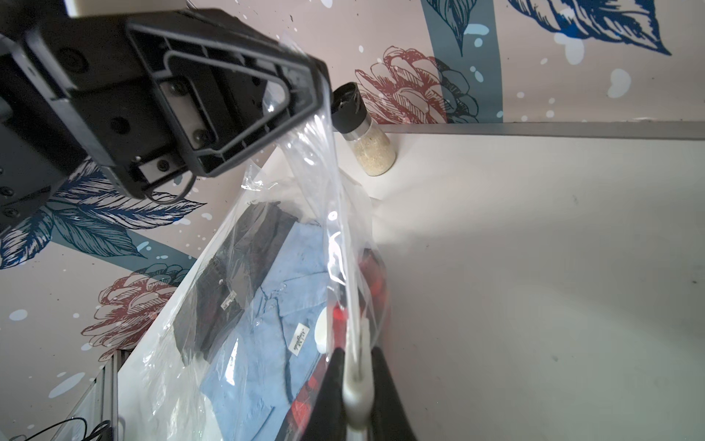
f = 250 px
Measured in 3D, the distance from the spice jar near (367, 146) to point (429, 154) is 10 centimetres.
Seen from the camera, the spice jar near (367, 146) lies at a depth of 38 centimetres.
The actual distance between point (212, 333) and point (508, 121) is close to 56 centimetres.
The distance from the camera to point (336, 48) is 46 centimetres.
